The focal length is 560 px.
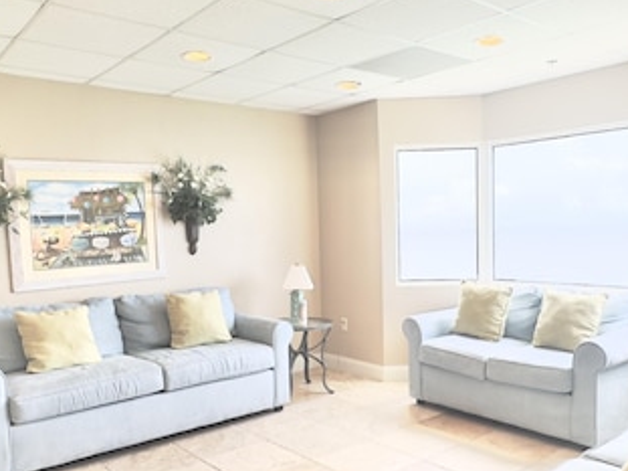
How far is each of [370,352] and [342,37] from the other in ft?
9.88

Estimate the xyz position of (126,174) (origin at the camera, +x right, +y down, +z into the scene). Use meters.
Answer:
(-1.48, -0.47, 4.57)

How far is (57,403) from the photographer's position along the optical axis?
3.31 meters

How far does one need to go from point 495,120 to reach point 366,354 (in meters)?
2.45

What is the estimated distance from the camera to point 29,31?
3208 millimetres

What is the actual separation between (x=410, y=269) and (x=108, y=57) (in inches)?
122

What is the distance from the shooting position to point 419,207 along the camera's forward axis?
534cm

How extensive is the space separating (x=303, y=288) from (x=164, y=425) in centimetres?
170

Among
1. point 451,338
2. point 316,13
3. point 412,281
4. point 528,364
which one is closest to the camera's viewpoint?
point 316,13

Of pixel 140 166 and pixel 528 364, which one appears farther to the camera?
pixel 140 166

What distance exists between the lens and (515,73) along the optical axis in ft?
14.3

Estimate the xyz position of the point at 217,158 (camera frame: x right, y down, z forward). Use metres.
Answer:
(-0.85, -0.66, 5.07)

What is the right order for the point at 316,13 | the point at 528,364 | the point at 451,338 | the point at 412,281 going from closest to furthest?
the point at 316,13 < the point at 528,364 < the point at 451,338 < the point at 412,281

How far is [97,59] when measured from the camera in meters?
3.75

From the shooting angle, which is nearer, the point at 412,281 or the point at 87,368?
the point at 87,368

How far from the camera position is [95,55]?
366 cm

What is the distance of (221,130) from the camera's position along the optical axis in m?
5.11

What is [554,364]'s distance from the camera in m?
3.53

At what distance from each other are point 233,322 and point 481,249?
2.34 metres

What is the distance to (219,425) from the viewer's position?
4.07 meters

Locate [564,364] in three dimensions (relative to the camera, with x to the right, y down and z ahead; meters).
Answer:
(1.61, 0.84, 3.52)

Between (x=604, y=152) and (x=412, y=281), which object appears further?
(x=412, y=281)

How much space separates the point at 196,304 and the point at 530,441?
8.53 feet
